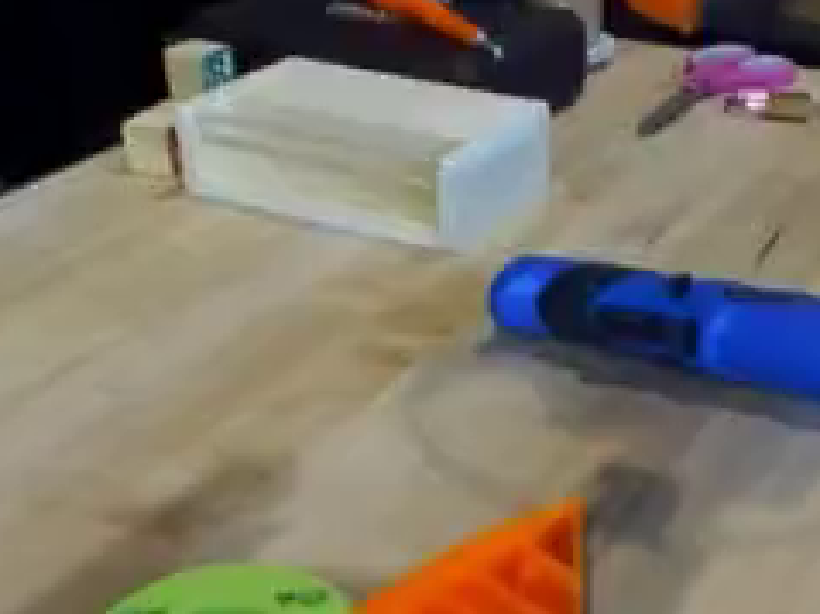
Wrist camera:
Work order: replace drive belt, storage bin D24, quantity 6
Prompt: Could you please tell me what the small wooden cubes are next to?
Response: The white box-shaped object

Prompt: Quick question, how long is the pale wooden block seen at x=361, y=149? Tell me briefly.
Response: 21.4cm or so.

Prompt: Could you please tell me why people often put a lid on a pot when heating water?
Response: A lid keeps the heat in, so the water boils sooner.

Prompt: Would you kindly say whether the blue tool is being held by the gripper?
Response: No, the blue tool is lying on the table and nothing is holding it.

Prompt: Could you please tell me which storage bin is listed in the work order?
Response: The storage bin listed is D24.

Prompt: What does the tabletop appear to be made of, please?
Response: The tabletop appears to be made of light-coloured wood.

